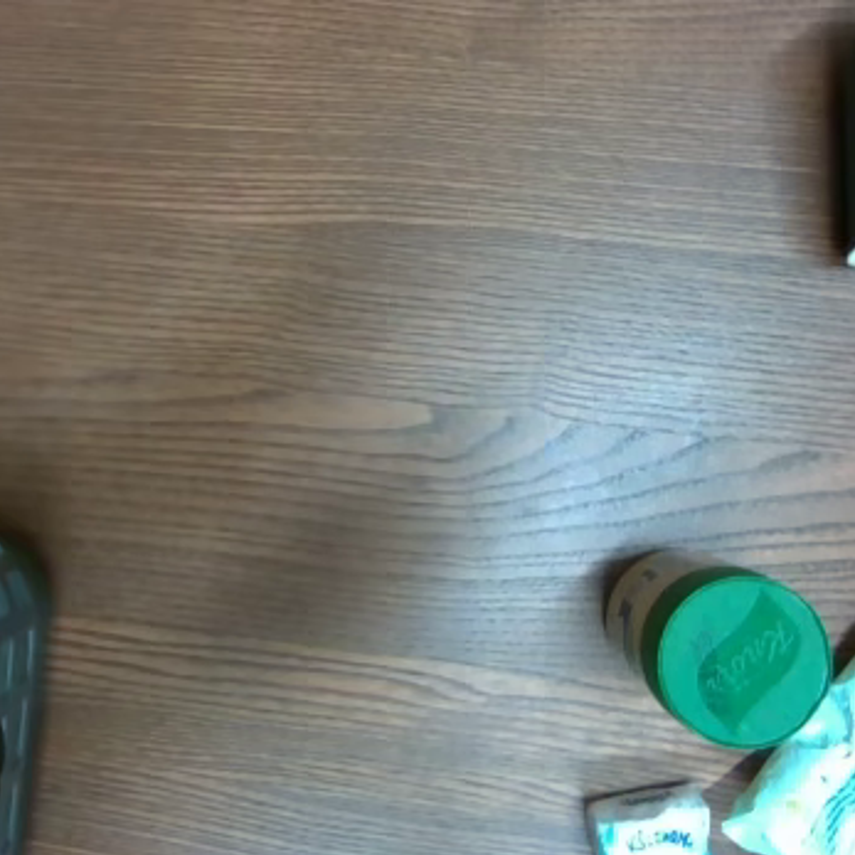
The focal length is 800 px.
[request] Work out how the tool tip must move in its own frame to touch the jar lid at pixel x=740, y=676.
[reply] 13.1 centimetres to the right / 13.5 centimetres down / 15.8 centimetres forward
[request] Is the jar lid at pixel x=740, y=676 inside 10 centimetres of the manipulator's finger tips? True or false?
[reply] false
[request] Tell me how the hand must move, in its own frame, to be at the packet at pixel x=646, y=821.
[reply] 11.5 centimetres to the right / 23.3 centimetres down / 17.3 centimetres forward
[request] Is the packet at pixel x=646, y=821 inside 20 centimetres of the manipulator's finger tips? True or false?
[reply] false
